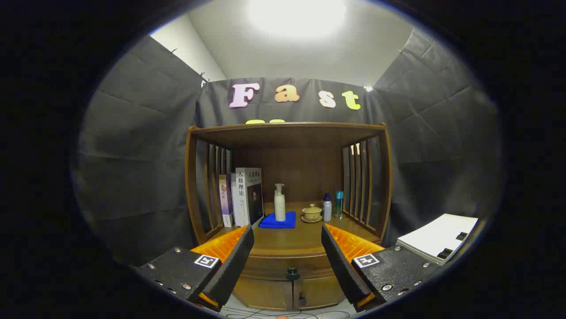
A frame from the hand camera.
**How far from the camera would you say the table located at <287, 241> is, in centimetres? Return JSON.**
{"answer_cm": 39.9}

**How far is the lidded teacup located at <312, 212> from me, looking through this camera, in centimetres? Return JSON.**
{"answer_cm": 53.1}

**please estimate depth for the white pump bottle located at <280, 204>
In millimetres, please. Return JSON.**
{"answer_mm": 554}

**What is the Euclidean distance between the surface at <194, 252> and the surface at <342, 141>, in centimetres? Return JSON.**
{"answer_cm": 55.3}

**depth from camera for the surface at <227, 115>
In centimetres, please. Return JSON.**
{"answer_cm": 115.9}

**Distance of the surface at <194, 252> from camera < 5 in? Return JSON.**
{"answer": true}

